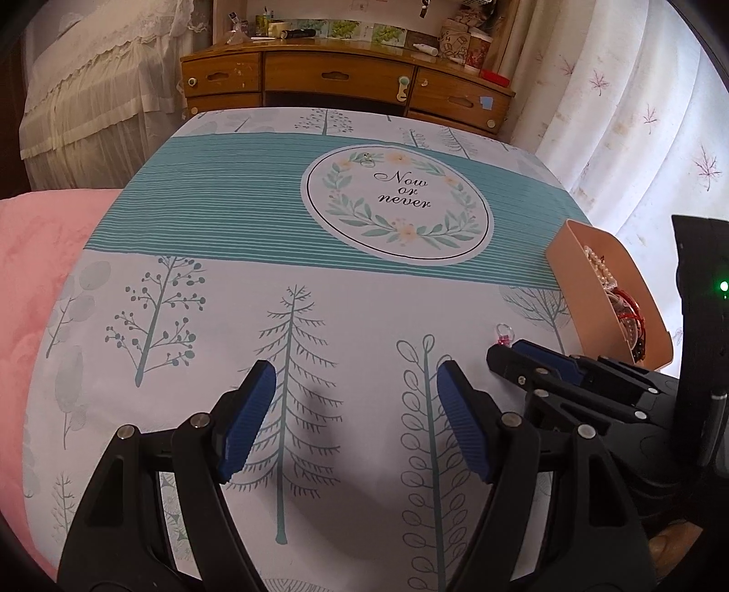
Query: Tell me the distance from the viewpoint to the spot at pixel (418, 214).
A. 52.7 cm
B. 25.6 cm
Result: B
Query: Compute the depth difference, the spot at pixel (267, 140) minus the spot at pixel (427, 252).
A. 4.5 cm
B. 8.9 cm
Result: B
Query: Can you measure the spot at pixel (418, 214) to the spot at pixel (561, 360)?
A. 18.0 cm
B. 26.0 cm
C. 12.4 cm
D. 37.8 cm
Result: A
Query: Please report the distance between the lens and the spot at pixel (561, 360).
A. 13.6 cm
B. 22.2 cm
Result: A
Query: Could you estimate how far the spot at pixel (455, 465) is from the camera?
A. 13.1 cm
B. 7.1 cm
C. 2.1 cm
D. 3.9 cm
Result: A
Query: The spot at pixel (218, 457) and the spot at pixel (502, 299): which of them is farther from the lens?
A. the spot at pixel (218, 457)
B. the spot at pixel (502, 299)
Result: B
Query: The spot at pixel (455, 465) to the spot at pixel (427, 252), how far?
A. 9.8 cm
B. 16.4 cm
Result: B
